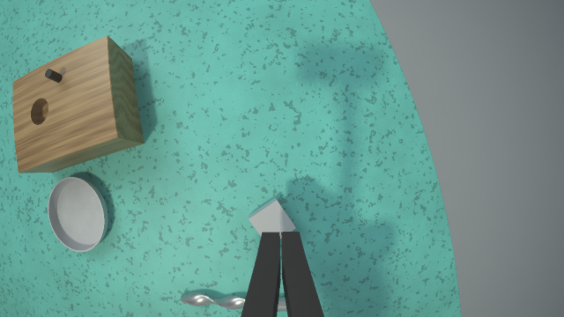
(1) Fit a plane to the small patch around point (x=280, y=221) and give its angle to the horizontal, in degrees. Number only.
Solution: 0
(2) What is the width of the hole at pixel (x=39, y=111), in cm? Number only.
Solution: 2.0
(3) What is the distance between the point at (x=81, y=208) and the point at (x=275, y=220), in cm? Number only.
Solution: 16.5
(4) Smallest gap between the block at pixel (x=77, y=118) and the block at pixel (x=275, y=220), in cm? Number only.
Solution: 10.0
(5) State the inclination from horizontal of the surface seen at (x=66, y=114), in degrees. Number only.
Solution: 0
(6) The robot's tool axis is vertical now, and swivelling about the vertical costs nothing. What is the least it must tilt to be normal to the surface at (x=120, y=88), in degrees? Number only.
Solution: 90
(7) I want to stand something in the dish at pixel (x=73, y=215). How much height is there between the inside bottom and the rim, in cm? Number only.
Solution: 1.0
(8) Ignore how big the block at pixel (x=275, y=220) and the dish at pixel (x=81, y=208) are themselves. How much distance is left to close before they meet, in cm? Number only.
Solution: 11.6
